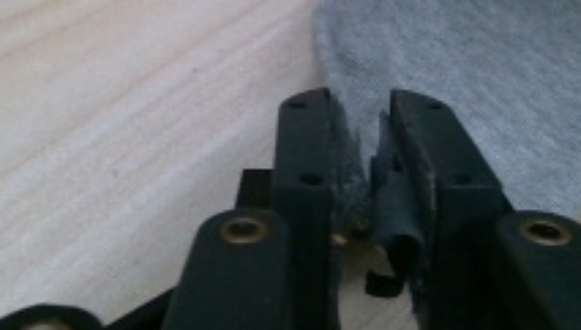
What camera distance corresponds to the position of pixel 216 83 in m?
0.131

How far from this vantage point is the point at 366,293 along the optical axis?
11.1 centimetres

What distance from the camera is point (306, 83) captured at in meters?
0.128

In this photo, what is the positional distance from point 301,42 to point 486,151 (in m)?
0.048

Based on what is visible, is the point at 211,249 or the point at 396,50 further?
the point at 396,50

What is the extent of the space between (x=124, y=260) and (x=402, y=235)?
0.196 feet

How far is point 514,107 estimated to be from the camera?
0.408ft

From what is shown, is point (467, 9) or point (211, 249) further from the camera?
point (467, 9)

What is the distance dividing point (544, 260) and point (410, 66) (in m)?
0.069

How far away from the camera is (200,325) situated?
57mm

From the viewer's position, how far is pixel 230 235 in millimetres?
70

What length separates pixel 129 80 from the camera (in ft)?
0.424

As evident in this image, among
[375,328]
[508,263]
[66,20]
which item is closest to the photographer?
[508,263]

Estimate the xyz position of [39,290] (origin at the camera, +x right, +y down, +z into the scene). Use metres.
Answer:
(-0.046, 0.023, 0.112)

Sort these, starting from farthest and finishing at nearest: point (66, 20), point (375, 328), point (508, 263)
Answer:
1. point (66, 20)
2. point (375, 328)
3. point (508, 263)

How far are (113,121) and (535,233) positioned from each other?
0.289ft

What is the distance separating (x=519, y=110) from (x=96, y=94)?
0.297 feet

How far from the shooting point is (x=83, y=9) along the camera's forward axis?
13.5cm

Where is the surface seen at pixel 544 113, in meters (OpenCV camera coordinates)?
(0.055, -0.011, 0.125)

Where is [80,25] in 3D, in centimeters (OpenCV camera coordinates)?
(-4.8, -3.2, 13.4)

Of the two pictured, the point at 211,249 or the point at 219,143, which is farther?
the point at 219,143

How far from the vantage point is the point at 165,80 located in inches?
5.12
